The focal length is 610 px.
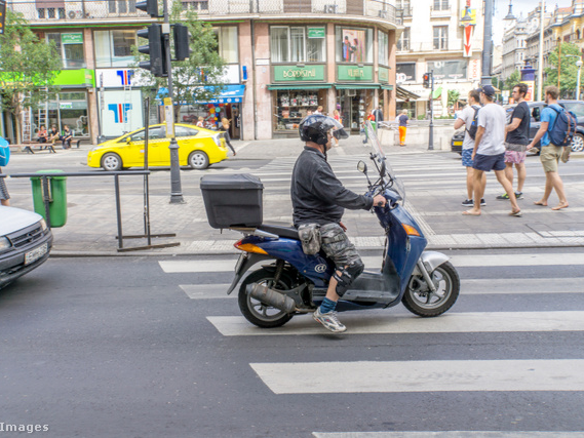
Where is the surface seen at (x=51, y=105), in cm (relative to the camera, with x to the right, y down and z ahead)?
(-1449, -687, 3659)

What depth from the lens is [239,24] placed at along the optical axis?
117ft

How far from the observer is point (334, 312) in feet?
15.7

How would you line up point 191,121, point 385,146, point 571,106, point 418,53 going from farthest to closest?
point 418,53, point 191,121, point 385,146, point 571,106

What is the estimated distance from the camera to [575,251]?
7.30m

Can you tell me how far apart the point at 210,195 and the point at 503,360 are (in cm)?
239

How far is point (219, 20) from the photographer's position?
35.2 metres

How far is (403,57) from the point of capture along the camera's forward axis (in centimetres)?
6165

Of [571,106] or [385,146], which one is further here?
[385,146]

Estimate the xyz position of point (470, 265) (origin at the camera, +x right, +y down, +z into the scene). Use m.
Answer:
(2.00, 0.52, 6.88)

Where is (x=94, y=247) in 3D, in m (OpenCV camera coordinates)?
(-2.65, 0.39, 8.17)

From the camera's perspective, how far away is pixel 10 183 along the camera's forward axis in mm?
13082

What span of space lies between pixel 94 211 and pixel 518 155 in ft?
23.7

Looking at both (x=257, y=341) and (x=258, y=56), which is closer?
(x=257, y=341)

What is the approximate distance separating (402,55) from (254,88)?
30.0 meters

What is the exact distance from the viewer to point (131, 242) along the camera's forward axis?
8.47 meters

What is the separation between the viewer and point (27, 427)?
3.43 metres

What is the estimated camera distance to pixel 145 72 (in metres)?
27.2

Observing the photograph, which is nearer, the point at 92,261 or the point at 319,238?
the point at 319,238

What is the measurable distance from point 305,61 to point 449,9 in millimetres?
30431

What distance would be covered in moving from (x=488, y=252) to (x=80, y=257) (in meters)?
5.08

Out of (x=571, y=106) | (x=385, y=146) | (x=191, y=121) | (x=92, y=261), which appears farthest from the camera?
(x=191, y=121)

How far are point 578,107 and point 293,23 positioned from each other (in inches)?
759
